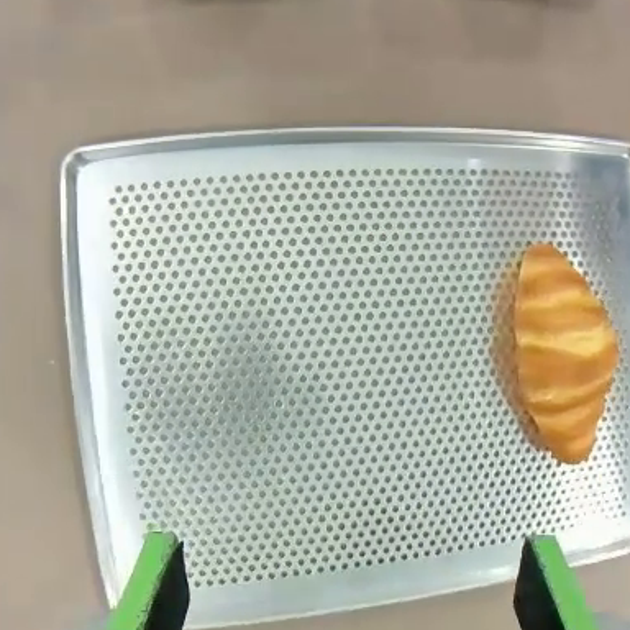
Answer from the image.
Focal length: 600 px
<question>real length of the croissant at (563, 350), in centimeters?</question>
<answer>13.7 centimeters</answer>
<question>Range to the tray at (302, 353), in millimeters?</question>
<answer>363 millimeters</answer>
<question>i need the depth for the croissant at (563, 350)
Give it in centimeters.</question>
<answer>34.6 centimeters</answer>
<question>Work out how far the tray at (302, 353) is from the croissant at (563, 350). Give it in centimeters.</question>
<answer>16.0 centimeters</answer>
